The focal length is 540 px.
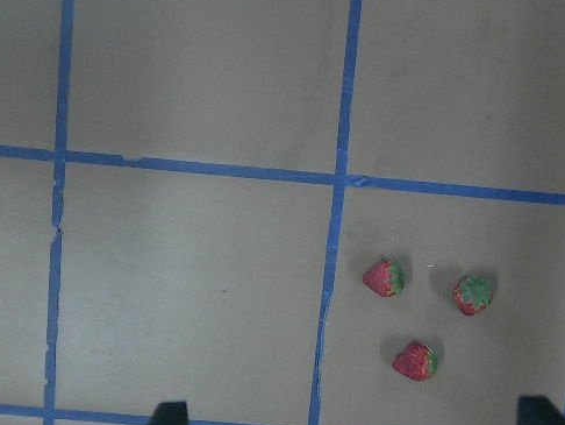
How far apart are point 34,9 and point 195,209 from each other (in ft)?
0.700

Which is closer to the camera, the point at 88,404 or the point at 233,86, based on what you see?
the point at 233,86

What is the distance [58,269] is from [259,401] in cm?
21.5

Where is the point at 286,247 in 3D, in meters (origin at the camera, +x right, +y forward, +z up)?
(0.004, 0.478, -0.031)

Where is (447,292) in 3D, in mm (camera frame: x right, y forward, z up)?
(148, 479, -72)

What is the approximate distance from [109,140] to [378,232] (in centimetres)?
24.6

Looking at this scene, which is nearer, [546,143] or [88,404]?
[546,143]

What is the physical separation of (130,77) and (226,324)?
9.04 inches

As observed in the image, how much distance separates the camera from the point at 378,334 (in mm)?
484

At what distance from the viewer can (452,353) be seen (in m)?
0.484

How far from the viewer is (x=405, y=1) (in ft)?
1.483

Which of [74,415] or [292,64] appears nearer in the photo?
[292,64]

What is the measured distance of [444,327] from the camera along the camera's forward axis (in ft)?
1.580

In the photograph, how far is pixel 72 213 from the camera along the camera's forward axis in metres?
0.480

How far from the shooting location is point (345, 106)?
463mm

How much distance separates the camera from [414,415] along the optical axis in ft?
1.610

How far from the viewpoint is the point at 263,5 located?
1.498ft

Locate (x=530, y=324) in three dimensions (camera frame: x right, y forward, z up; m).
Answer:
(0.225, 0.478, -0.101)

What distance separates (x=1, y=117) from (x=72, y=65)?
0.076 metres

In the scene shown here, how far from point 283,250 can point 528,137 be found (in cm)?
23.6

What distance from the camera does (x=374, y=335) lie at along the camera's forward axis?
19.06 inches
